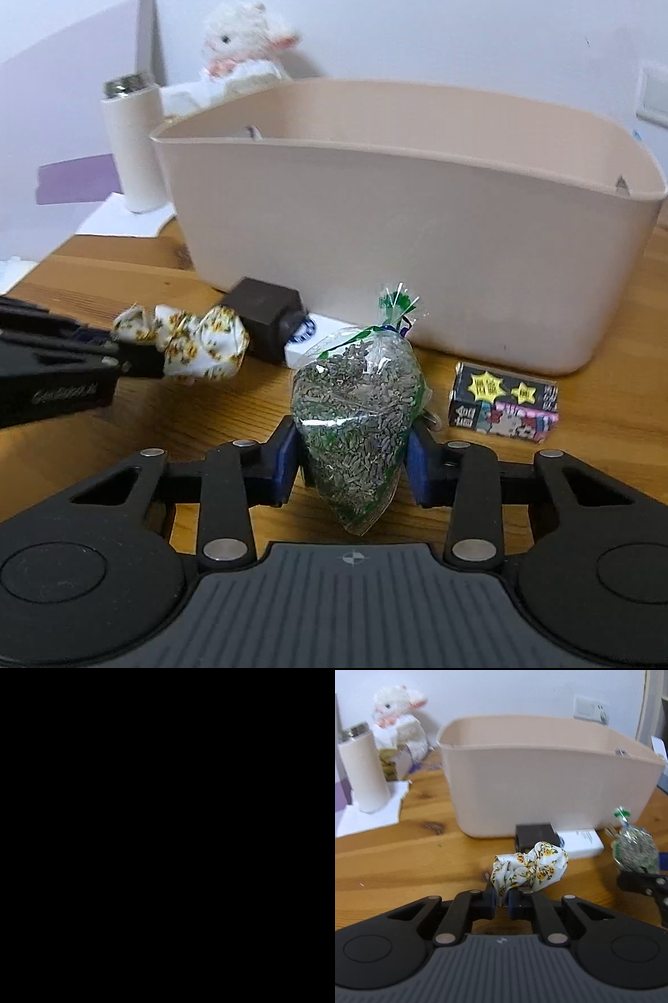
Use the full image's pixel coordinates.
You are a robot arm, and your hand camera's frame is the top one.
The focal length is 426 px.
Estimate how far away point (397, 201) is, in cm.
17.7
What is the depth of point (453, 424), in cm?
20.4
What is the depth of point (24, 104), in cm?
61.6
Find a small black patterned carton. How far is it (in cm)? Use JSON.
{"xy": [505, 402], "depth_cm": 18.8}
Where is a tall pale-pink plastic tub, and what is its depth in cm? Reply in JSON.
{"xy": [411, 249], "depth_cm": 19.3}
